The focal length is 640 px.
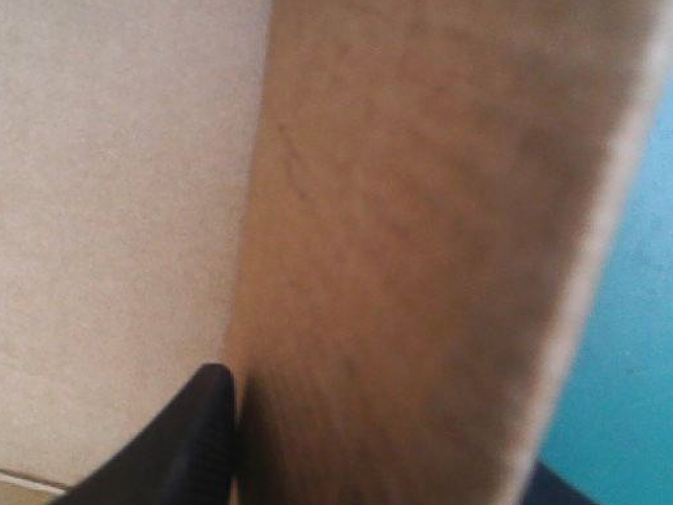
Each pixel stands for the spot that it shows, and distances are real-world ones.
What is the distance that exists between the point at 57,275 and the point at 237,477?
0.07 meters

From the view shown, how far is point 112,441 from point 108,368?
0.02 m

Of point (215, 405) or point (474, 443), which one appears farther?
point (215, 405)

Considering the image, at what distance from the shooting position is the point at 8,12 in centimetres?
14.6

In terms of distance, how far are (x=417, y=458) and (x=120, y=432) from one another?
0.411 feet

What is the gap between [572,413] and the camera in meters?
0.16

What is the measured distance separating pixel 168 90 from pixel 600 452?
0.14 metres

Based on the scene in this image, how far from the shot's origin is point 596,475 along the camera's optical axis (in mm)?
163

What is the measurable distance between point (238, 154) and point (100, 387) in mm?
75

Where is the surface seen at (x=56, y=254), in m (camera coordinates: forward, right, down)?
(0.162, -0.071, 0.000)

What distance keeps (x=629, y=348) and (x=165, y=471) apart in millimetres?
114

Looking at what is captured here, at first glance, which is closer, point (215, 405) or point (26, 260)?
point (215, 405)

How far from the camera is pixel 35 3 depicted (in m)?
0.14

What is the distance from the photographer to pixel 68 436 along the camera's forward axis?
0.582ft

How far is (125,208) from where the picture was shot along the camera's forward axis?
157mm

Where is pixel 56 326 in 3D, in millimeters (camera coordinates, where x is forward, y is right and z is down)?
(168, -73, 19)

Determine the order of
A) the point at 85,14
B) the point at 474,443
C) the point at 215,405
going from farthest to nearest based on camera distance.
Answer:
the point at 85,14, the point at 215,405, the point at 474,443

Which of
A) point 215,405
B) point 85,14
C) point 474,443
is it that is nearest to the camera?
point 474,443

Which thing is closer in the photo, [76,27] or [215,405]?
[215,405]

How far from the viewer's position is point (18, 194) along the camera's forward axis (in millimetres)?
159

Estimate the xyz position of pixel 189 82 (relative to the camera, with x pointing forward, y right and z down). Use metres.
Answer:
(0.146, -0.034, -0.039)

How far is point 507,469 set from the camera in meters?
0.07

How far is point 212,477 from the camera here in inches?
3.91
